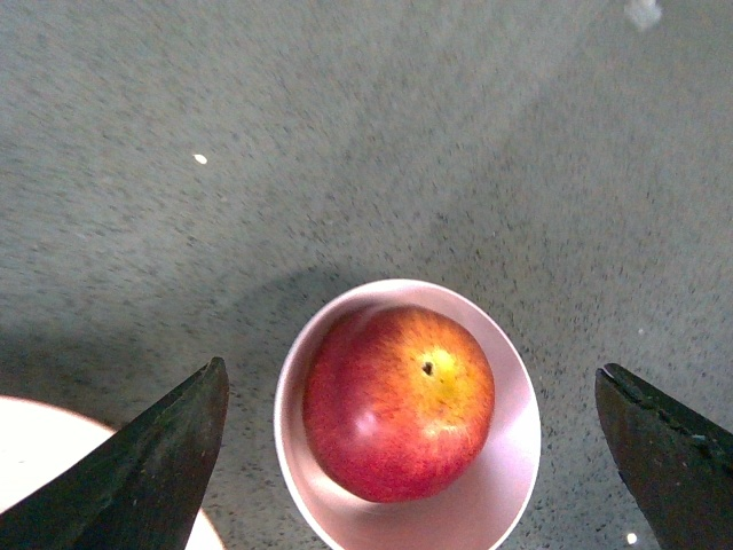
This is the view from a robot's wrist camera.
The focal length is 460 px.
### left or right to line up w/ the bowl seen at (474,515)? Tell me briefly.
Right, no doubt.

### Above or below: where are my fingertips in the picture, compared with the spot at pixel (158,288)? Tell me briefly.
In the picture, the fingertips are below the spot at pixel (158,288).

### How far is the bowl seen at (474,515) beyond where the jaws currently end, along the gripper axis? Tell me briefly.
The bowl seen at (474,515) is 3.8 centimetres ahead.

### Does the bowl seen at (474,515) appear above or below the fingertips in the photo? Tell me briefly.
The bowl seen at (474,515) appears below the fingertips in the photo.

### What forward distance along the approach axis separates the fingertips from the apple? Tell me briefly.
Still 3.5 centimetres.

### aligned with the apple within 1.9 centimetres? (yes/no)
No

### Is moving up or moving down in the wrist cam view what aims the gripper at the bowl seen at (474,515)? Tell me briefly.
Down, as the camera sees it.

